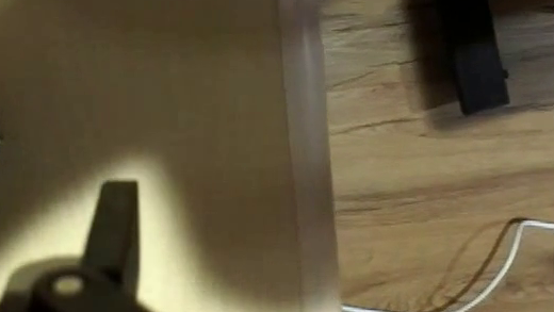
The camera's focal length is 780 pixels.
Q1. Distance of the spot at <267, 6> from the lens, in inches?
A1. 16.4 inches

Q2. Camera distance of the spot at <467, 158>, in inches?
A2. 49.2 inches

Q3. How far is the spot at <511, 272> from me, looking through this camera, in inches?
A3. 51.6 inches

